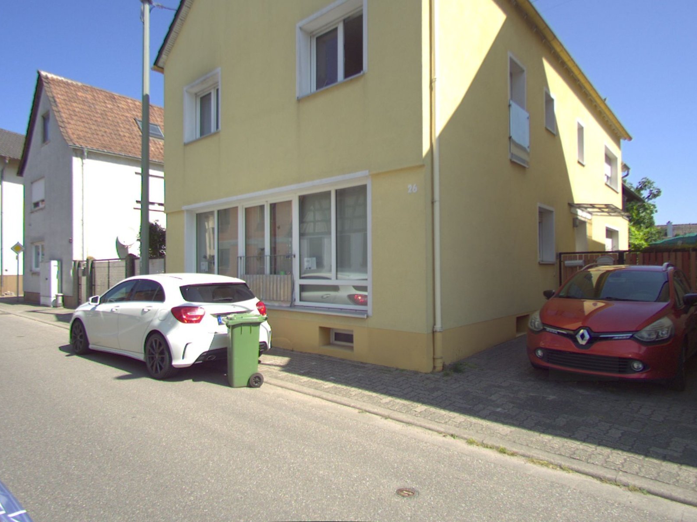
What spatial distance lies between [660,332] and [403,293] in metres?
3.02

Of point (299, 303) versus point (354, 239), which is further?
point (299, 303)

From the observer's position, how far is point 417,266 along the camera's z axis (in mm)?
6172

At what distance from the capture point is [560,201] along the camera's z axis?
11.1 meters

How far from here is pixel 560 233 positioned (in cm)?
1101

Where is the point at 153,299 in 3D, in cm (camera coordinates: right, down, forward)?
(-287, 54, 625)

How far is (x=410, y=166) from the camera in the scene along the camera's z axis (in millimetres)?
6248

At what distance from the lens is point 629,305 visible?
5.54 meters

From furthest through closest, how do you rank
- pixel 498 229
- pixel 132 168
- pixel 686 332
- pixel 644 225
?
pixel 644 225, pixel 132 168, pixel 498 229, pixel 686 332

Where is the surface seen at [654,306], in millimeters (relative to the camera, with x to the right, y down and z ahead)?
(3602, 522, 5331)

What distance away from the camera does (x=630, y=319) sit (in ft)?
17.0

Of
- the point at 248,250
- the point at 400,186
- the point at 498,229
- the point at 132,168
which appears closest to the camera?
the point at 400,186

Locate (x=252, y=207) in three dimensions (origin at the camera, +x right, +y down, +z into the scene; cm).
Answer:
(-205, -111, 921)

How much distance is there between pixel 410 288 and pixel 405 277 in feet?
0.54

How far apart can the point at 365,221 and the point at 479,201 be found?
76.1 inches

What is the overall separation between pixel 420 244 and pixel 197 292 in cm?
318

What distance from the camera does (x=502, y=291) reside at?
317 inches

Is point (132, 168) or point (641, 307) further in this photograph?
point (132, 168)

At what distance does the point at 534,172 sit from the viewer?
9.54m

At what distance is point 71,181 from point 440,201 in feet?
49.4

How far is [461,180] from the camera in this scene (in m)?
6.88

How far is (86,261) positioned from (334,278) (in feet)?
36.6

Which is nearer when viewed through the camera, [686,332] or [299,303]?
[686,332]
